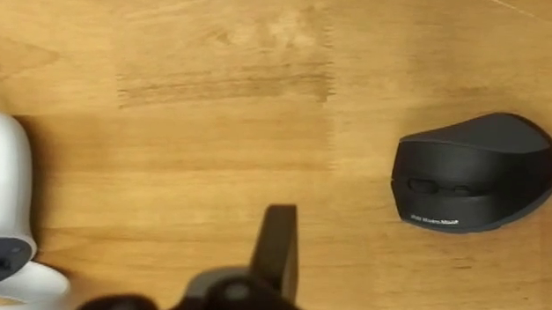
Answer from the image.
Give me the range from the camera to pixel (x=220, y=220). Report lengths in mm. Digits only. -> 432
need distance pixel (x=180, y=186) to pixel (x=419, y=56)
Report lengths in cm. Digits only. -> 17.5
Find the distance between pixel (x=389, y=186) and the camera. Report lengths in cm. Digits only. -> 40.9
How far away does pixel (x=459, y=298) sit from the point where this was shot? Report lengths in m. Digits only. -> 0.422
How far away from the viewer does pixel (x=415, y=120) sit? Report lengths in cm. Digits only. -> 39.5
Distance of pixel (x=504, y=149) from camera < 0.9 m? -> Yes.
